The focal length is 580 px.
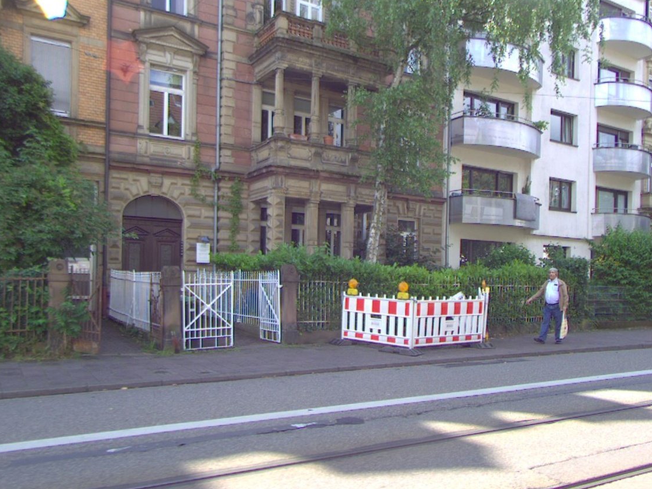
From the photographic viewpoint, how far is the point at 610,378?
29.1 ft

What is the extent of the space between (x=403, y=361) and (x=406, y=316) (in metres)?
1.44

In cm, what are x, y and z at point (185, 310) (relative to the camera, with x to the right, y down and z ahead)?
(-271, 122, 1093)

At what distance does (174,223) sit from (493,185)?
45.1 ft

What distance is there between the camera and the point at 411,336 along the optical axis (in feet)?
37.9

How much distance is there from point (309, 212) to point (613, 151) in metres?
16.9

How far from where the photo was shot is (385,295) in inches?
536

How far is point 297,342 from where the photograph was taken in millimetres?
11625

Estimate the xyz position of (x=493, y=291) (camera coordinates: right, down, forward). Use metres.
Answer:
(4.49, 1.22, 15.58)

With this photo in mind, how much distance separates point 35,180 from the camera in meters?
11.9

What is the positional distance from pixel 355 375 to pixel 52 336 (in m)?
5.14

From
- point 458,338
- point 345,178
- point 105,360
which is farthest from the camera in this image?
point 345,178

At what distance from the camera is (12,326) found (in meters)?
9.38

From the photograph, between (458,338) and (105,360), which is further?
(458,338)

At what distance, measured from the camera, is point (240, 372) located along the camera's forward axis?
8.65 m

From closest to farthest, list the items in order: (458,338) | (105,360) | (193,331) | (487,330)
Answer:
(105,360)
(193,331)
(458,338)
(487,330)

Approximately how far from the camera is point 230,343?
36.8 ft

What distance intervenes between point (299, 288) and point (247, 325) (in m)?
1.96

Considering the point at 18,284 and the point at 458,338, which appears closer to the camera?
the point at 18,284

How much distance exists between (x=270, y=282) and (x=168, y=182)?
6169 mm

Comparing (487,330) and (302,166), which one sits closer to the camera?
(487,330)

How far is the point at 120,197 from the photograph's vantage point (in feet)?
52.9

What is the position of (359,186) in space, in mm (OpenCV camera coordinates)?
(1061, -1757, 18318)
